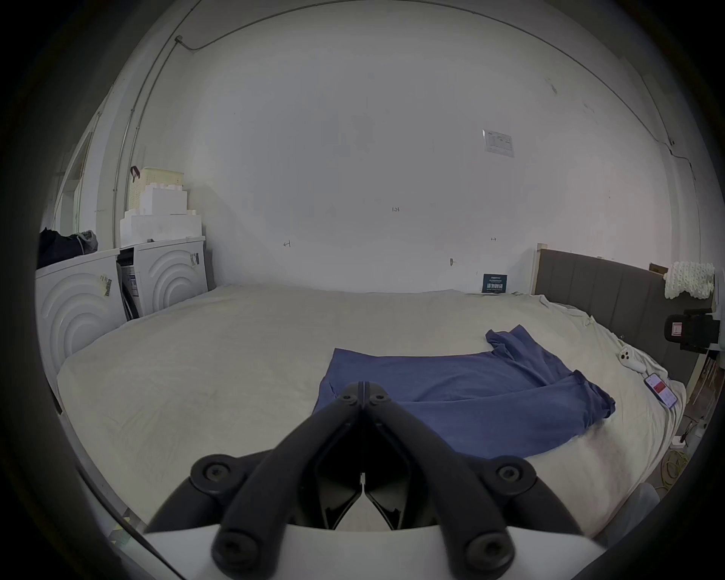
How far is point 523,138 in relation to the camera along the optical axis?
913 millimetres

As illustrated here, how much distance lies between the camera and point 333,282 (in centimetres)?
125.6

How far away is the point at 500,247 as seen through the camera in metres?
1.125

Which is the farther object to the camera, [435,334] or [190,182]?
[190,182]

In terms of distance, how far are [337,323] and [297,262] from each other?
670mm

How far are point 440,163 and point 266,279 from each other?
4.188 feet

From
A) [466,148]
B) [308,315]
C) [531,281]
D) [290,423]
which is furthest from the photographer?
[531,281]

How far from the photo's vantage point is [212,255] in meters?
1.285

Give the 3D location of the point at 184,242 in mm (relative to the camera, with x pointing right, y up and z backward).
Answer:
(-1068, 284, -963)

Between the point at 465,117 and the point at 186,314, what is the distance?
71.64 inches

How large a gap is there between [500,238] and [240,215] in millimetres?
1656

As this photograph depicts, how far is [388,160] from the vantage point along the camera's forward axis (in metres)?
1.059

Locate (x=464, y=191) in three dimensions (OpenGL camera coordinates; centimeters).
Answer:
(58.5, 57.7, -106.8)

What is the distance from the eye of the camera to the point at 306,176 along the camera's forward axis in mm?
1113

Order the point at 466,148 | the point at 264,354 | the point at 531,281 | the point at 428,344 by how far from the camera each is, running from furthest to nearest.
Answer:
the point at 531,281, the point at 466,148, the point at 428,344, the point at 264,354

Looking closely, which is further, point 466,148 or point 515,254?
point 515,254

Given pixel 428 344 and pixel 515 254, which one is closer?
pixel 428 344

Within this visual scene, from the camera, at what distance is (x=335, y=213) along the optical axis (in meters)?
1.161

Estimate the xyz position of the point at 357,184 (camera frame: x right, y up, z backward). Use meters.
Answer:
(-0.031, 0.599, -1.108)

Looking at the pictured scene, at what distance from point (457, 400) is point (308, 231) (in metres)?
1.130

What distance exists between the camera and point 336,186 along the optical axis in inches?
44.11

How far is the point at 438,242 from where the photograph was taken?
3.787 feet

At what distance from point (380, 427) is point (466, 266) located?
1.269 metres
